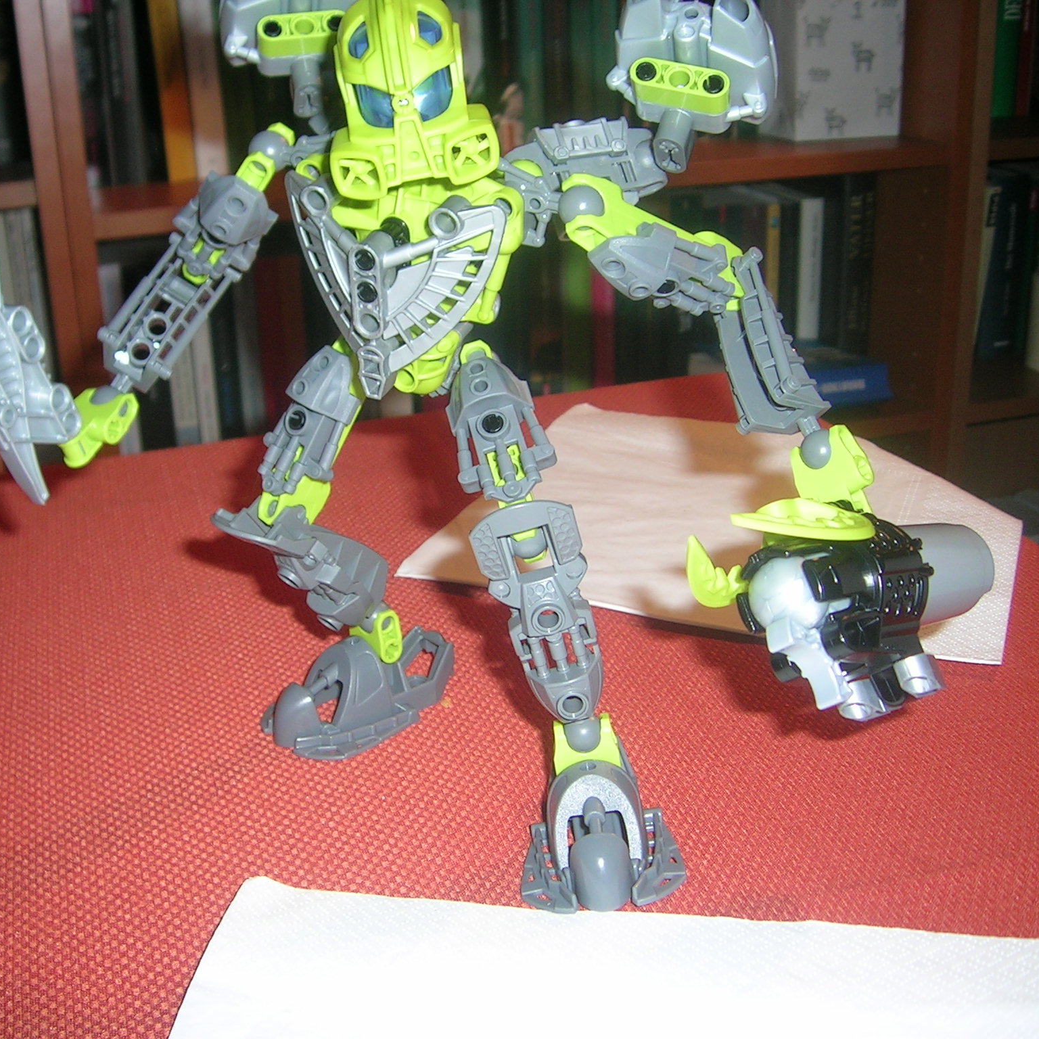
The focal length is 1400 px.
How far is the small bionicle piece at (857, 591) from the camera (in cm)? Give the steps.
Opposite edges: (731, 517), (942, 687)
Real size ≈ 5.4 cm
Size in pixels = √((942 − 731)² + (687 − 517)²) = 271 px
Distance from the camera = focal length × real size ÷ size in pixels = 1400 × 5.4 ÷ 271 = 27.9 cm
